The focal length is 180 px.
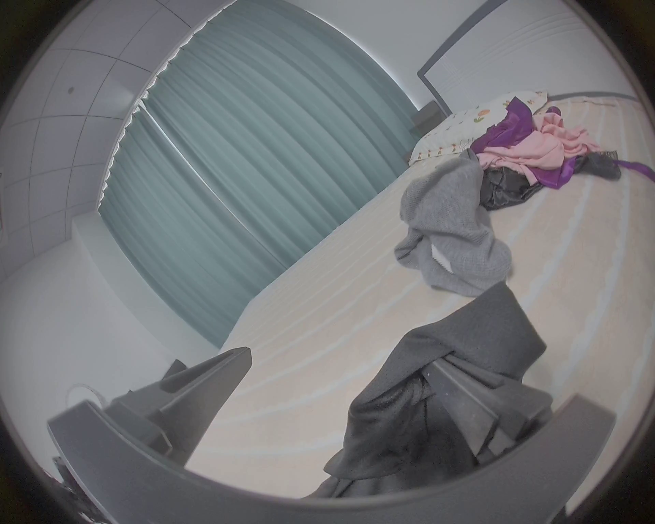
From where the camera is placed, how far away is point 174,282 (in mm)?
1658

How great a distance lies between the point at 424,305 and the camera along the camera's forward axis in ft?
0.73

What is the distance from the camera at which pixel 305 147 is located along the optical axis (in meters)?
1.18

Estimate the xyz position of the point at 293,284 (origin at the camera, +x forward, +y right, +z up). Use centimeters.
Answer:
(79.4, -15.2, -10.1)

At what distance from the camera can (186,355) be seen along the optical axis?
1648 mm

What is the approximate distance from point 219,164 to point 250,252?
2.625ft

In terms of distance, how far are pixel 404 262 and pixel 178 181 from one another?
1910 millimetres

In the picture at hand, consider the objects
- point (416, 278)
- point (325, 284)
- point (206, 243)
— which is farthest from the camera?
point (206, 243)

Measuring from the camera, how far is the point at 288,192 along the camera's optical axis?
1310mm

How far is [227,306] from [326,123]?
1.99m

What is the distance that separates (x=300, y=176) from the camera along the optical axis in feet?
4.14

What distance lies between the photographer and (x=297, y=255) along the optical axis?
4.970 ft

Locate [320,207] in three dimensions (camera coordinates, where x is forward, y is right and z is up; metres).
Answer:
(1.356, -0.051, 0.429)

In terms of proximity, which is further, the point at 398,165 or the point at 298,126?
the point at 398,165

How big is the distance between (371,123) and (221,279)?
193.5cm

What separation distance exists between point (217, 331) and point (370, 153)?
2533mm

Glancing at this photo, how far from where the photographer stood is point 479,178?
0.21 m

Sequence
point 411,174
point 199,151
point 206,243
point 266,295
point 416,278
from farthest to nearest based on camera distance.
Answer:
point 206,243 → point 199,151 → point 266,295 → point 411,174 → point 416,278

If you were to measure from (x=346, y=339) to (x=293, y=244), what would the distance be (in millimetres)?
1268

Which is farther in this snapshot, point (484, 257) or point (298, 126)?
point (298, 126)

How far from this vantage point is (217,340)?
2013mm

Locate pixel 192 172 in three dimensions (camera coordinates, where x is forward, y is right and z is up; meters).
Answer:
(1.212, -1.176, 0.786)
